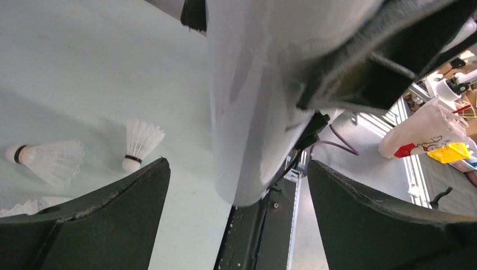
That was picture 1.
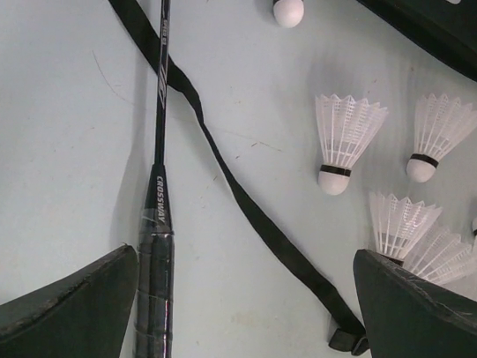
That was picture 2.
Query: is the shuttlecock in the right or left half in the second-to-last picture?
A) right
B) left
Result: B
